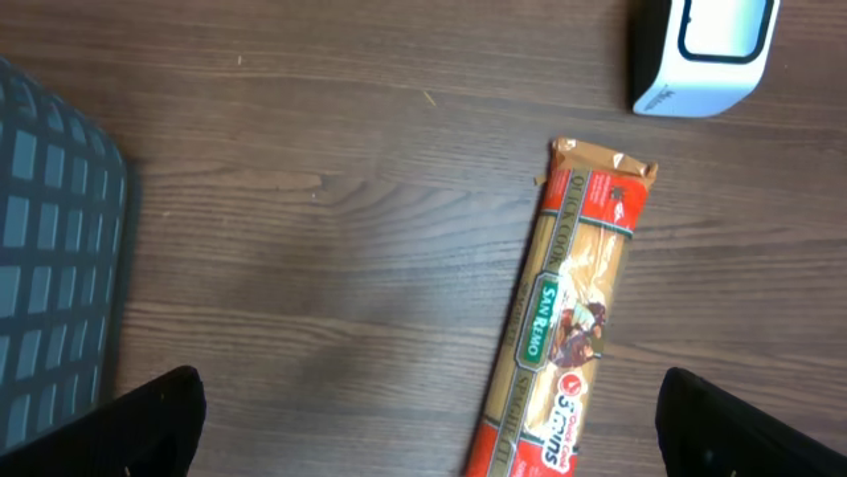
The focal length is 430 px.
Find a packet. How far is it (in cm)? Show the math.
Location: (601, 180)
Edge pixels: (514, 306), (603, 330)
Span in the image = √((603 - 514)² + (330 - 306)²) = 92 px
True span ≈ 7.4 cm
Distance = focal length · true span / span in the image = 430 · 7.4 / 92 = 34.6 cm
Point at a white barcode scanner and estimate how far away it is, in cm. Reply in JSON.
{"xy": [702, 39], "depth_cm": 34.5}
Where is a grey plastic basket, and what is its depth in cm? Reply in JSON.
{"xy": [62, 167], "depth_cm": 26.6}
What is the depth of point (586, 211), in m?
0.357
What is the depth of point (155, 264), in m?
0.367
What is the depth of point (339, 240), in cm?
37.9
